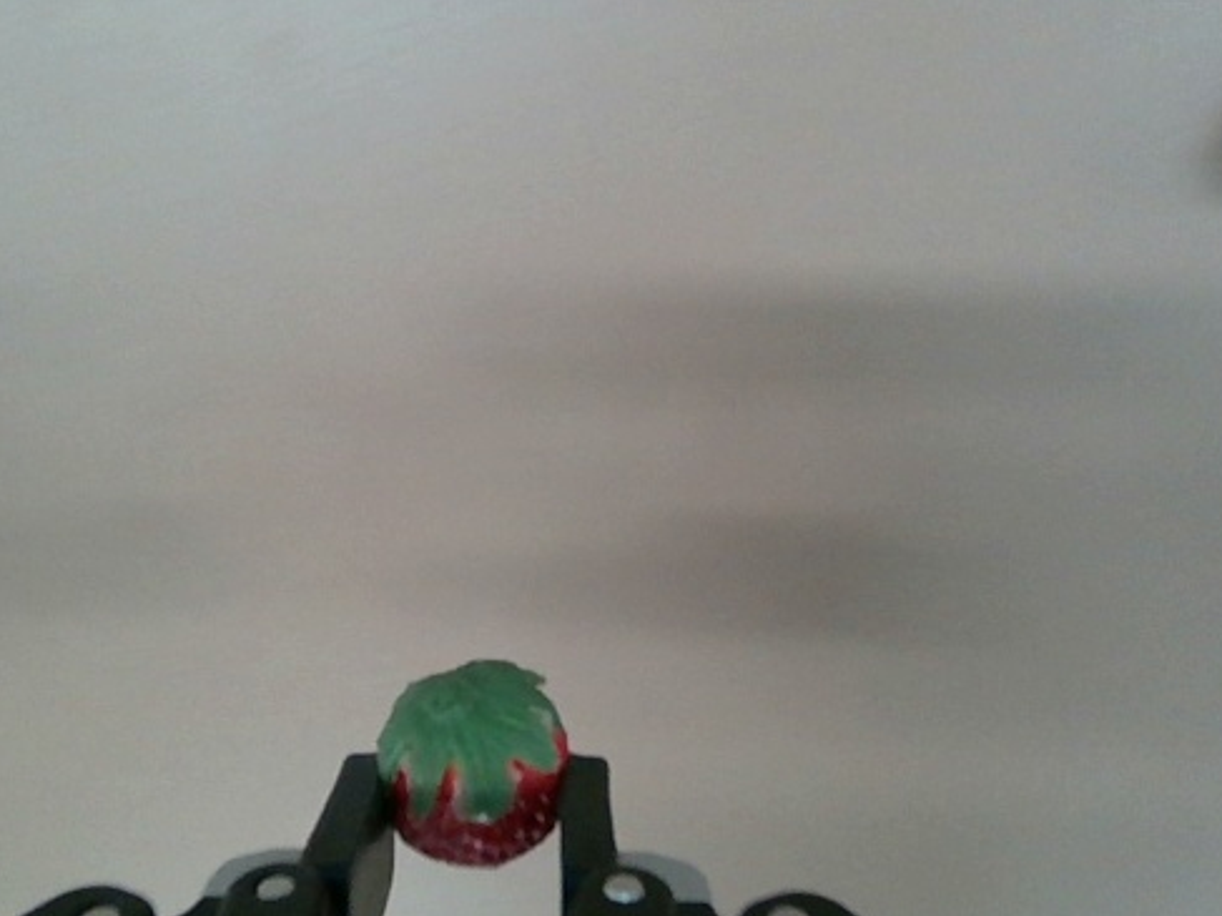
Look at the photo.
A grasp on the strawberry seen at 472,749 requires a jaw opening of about 0.029 m.
